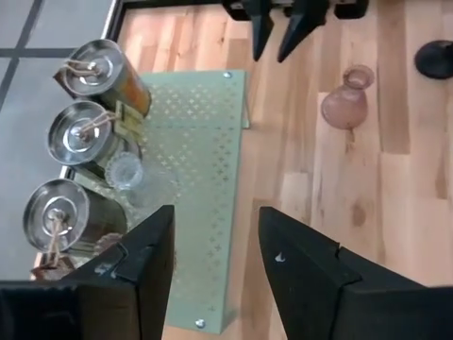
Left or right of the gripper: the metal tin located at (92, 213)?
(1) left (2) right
(1) left

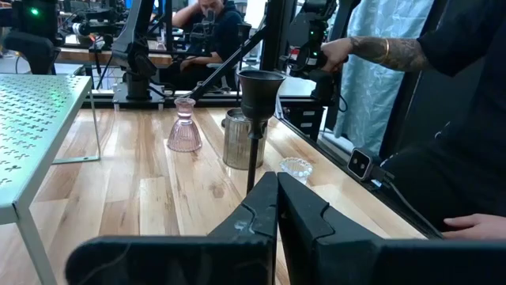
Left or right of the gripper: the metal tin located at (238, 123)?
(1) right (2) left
(2) left

